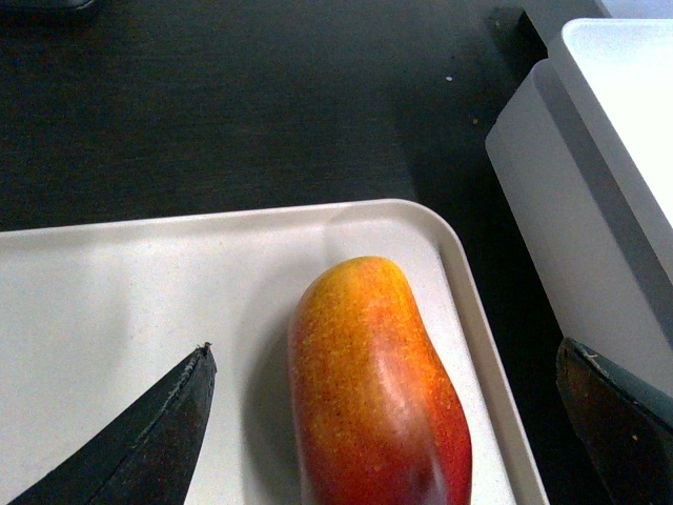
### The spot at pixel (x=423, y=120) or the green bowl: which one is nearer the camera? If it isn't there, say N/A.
N/A

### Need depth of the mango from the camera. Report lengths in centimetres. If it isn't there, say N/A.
12.8 cm.

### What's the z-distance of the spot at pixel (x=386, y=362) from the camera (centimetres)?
13.2 cm.

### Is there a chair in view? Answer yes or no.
No.

